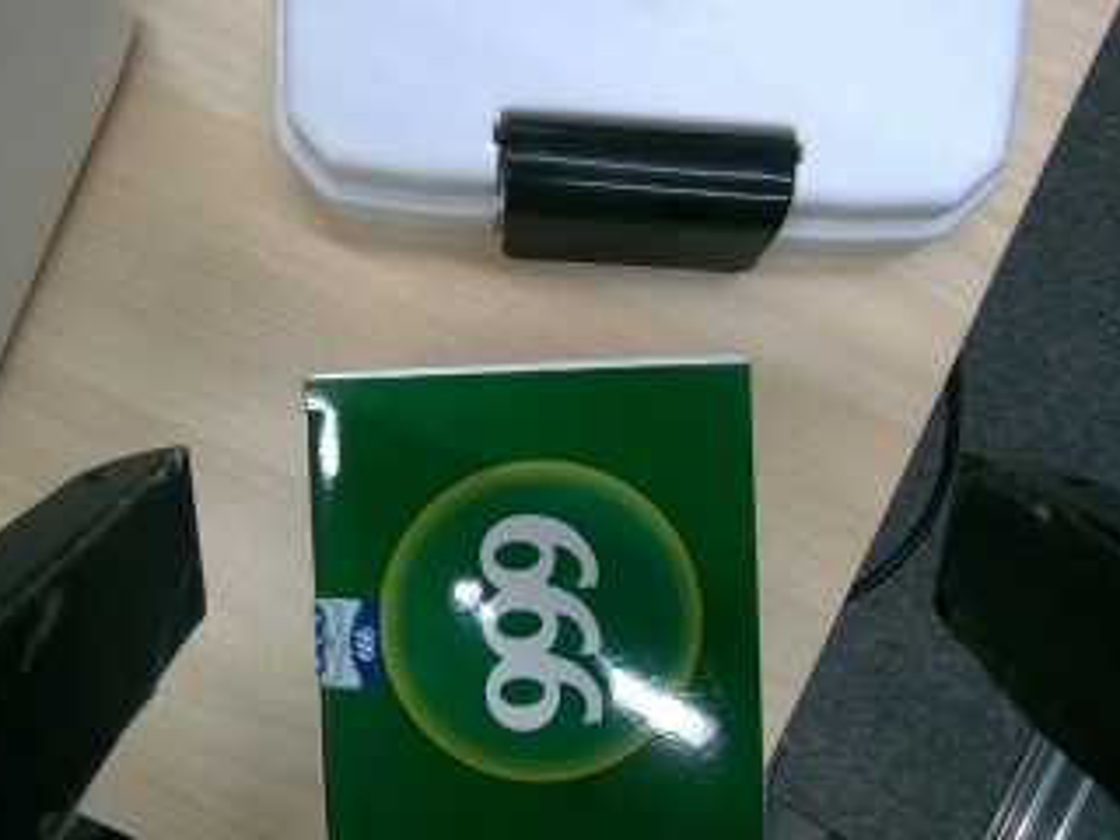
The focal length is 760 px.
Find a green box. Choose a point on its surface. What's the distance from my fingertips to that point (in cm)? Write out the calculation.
Where the fingertips would meet: at (556, 464), depth: about 11.2 cm
Green box: at (537, 491), depth: about 12.7 cm
Ahead = object depth - fingertip depth = 12.7 - 11.2 = 1.5 cm
Right of the fingertips: about -0.2 cm
Down from the fingertips: about 0.6 cm
Straight-line distance = sqrt(ahead^2 + right^2 + down^2) = sqrt(1.5^2 + (-0.2)^2 + 0.6^2) = 1.6 cm
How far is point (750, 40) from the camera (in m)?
0.176
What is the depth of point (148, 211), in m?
0.202
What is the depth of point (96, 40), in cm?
18.1
